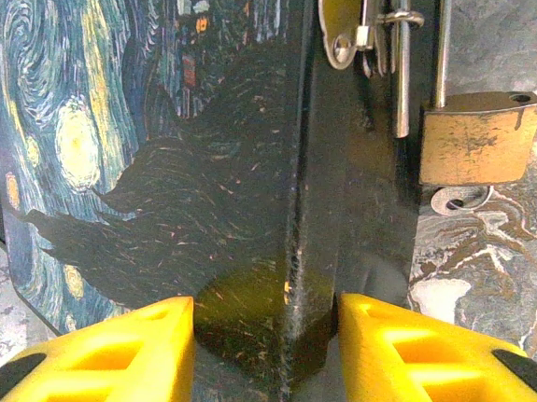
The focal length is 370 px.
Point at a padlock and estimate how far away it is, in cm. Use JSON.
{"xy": [478, 136], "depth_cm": 9.6}
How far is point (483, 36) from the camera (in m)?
0.116
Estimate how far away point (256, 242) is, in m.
0.076
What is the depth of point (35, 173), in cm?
15.4
